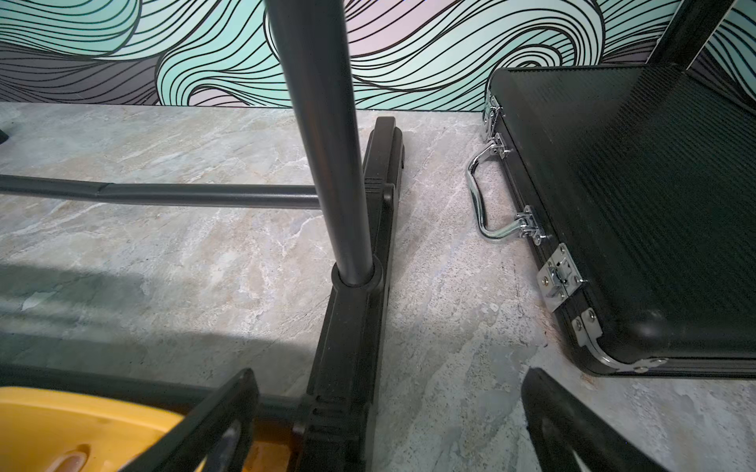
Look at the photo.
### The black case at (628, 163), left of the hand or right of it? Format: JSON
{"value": "right"}

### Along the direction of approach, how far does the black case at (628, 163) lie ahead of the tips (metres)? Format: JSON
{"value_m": 0.141}

